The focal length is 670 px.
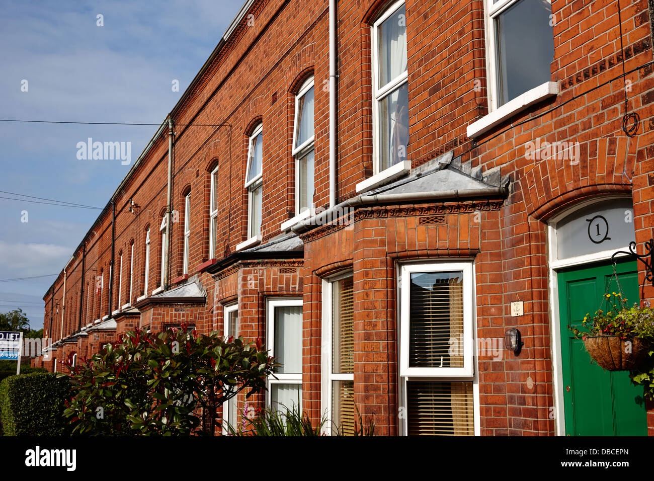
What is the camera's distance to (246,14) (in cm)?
1345

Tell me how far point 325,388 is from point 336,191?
2980 mm

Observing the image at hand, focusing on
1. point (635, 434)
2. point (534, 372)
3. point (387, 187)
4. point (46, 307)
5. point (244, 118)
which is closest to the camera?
point (635, 434)

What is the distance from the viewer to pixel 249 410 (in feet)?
31.8

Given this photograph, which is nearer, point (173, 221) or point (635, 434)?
point (635, 434)

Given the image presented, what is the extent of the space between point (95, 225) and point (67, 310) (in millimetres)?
14817

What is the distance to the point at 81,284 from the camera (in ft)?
129

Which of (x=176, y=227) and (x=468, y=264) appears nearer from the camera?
(x=468, y=264)

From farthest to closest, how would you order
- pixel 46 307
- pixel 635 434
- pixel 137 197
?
pixel 46 307 > pixel 137 197 > pixel 635 434

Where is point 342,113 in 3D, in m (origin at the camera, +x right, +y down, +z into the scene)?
(0.23, -1.80, 9.59)

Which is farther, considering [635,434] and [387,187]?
[387,187]

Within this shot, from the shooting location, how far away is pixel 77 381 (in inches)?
330

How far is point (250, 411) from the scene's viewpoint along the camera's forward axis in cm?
966

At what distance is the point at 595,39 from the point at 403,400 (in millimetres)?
3563

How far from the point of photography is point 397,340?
6.40 meters

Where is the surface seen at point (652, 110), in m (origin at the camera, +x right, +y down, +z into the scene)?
(2.22, -0.89, 4.61)

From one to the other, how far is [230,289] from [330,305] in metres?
3.16

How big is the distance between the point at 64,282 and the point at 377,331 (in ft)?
153

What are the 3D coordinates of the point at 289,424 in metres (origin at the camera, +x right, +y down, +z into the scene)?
(-0.38, 1.88, 6.86)

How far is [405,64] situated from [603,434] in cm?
508

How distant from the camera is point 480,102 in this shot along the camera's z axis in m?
6.70

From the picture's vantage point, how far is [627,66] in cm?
491

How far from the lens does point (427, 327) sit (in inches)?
252
